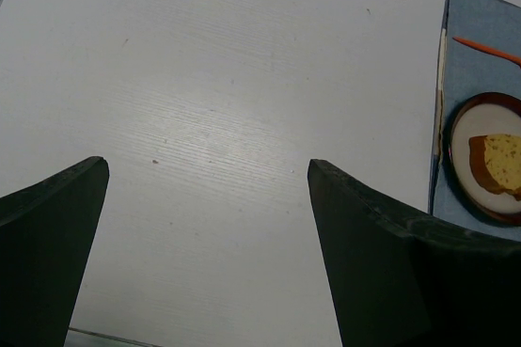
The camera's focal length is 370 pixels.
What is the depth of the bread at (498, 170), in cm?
54.3
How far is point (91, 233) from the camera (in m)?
0.135
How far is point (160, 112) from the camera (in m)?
0.488
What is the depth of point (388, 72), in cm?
56.8
